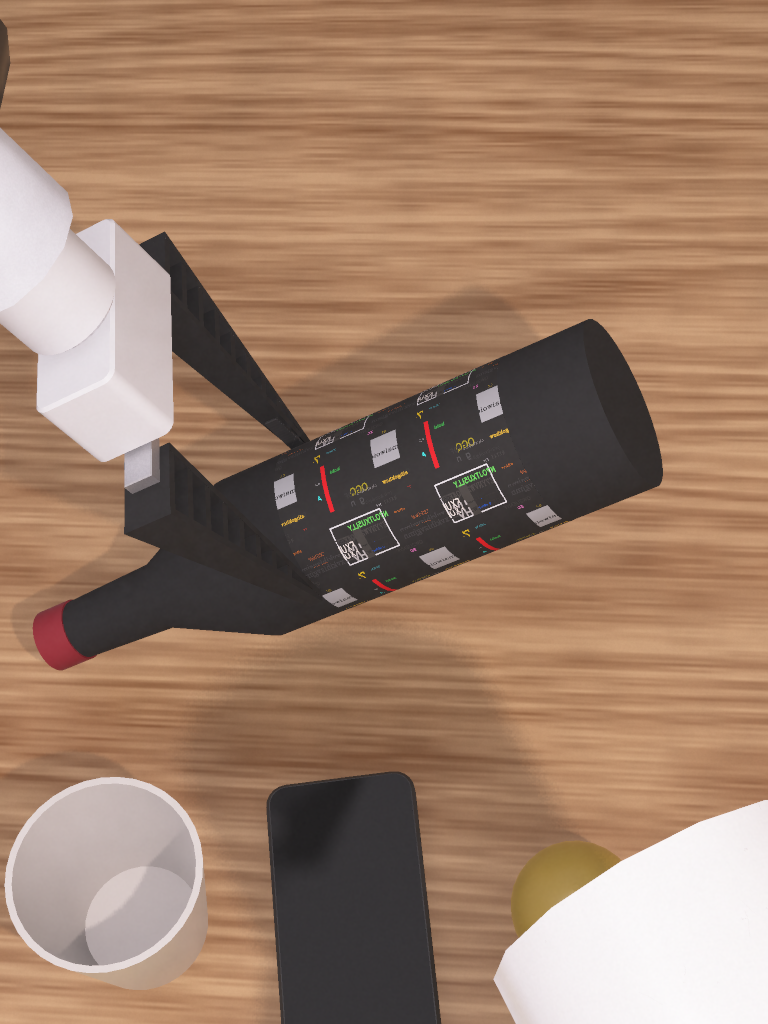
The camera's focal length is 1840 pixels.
Tell me the distance from the viewpoint to the bottle located at (400, 496). Answer in centimeters. Return JSON. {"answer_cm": 77.2}
Seen from the camera, which is farther off, the spot at pixel (219, 286) or the spot at pixel (190, 957)? Return JSON. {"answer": "spot at pixel (219, 286)"}
From where this photo was taken, how far away is the cup located at (110, 883)? Answer in centimeters. Return JSON. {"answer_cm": 85.3}
Which is closer: the spot at pixel (88, 717), the spot at pixel (630, 880)? Return JSON. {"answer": "spot at pixel (630, 880)"}
depth of the spot at pixel (330, 422)
Answer in centimeters. Return JSON. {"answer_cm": 96.4}
How far is the spot at pixel (549, 413) from me, looking through this camera? Answer in centimeters. Return JSON. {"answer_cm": 74.6}
What is the distance between the camera and the spot at pixel (479, 491)? Answer in centimeters. Return JSON. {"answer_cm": 76.2}
